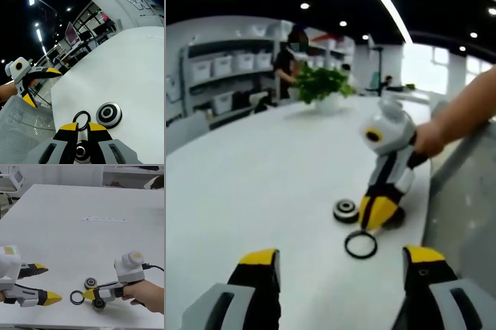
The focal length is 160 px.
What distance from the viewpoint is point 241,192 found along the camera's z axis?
314mm

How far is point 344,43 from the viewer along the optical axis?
324.3 cm

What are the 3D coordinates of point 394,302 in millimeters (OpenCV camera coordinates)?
(72, 159, 126)

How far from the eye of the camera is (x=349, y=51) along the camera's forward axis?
3458 mm

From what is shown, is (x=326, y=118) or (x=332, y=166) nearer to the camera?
(x=332, y=166)

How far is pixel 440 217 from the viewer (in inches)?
10.17

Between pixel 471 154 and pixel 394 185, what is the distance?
213mm

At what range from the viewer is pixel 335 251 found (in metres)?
0.199

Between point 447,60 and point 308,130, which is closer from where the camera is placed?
point 308,130

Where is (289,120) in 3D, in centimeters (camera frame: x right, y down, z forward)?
(-22.2, -23.6, 81.9)

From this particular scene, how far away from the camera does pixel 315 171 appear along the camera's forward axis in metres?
0.377

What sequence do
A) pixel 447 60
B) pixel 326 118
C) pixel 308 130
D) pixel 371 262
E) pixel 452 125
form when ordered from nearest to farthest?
1. pixel 371 262
2. pixel 452 125
3. pixel 308 130
4. pixel 326 118
5. pixel 447 60

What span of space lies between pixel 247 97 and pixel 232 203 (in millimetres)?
2290

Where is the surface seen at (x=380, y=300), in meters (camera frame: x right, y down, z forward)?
(0.056, 0.156, 0.132)

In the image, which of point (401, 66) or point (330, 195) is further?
point (401, 66)

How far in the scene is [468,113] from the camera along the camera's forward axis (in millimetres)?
209

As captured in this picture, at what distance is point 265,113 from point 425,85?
14.368 ft

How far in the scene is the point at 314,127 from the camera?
0.682 metres

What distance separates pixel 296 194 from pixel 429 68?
16.196 ft

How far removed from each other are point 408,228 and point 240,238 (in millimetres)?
272

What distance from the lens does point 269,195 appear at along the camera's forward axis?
0.305 m

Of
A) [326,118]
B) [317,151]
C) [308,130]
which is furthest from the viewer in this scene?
[326,118]

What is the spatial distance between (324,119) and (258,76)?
2389mm
